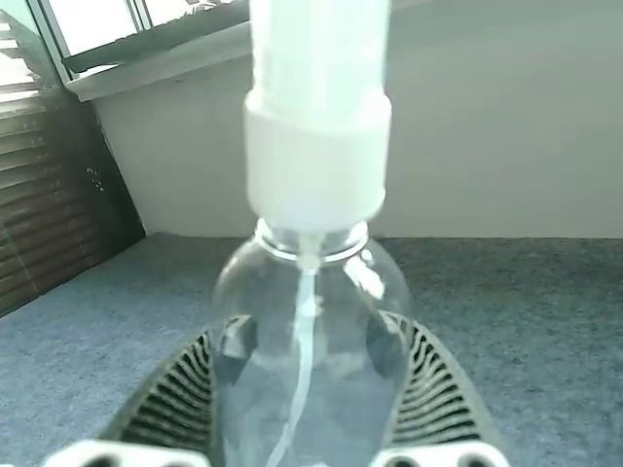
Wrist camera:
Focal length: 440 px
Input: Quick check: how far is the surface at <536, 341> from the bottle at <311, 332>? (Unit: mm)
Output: 277 millimetres
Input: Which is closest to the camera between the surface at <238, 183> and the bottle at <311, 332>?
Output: the bottle at <311, 332>
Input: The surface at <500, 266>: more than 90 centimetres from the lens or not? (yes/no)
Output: no
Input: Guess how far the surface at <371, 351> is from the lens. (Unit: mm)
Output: 93 millimetres
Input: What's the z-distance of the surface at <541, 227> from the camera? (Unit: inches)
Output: 17.3 inches
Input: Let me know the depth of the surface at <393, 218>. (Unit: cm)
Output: 52.0 centimetres
